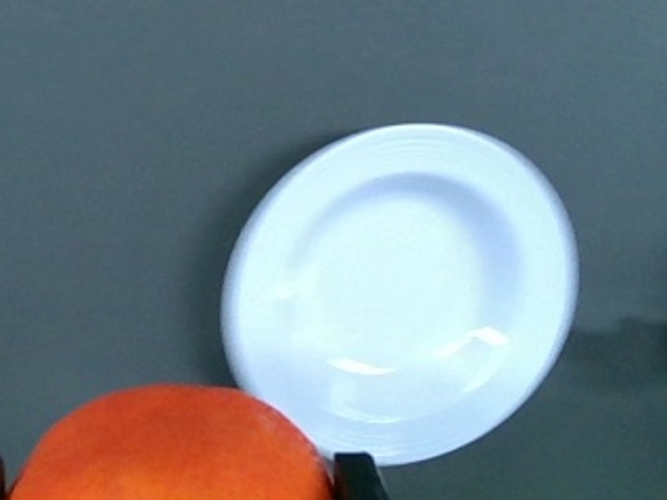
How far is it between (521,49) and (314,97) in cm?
13.7

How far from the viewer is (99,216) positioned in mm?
476

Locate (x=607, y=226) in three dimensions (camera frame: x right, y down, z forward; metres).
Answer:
(0.184, -0.016, 0.580)

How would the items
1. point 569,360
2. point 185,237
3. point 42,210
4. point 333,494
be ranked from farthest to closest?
point 569,360, point 185,237, point 42,210, point 333,494

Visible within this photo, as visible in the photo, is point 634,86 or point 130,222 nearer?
point 130,222

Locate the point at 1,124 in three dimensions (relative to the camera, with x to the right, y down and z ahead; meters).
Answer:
(-0.191, -0.072, 0.444)

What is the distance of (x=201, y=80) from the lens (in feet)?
1.551

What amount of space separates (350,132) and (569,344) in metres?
0.225

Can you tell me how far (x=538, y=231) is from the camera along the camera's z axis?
53.3 centimetres

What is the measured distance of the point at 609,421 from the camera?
2.053 ft

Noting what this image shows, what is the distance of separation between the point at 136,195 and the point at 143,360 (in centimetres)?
10.8

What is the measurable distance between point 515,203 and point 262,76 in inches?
6.93

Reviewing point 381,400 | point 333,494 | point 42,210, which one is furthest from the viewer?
point 381,400

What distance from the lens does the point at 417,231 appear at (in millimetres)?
529

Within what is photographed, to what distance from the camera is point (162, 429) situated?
0.145 meters

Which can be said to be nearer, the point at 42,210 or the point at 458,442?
the point at 42,210

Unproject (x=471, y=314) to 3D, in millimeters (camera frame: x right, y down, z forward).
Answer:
(90, 43, 558)

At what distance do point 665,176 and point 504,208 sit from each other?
0.445 ft

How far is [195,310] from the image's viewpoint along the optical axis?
1.675 ft

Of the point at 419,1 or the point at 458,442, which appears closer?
the point at 419,1

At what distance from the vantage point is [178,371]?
1.701ft

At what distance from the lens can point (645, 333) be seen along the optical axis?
0.613 meters

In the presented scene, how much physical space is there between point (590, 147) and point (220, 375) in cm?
28.6
